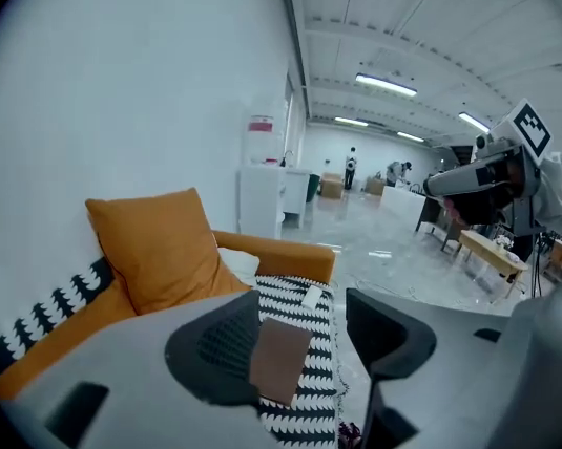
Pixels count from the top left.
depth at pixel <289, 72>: 200.1 cm
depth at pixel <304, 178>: 200.8 cm
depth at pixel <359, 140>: 392.8 cm
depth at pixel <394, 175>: 371.4 cm
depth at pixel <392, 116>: 338.5 cm
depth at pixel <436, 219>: 203.7 cm
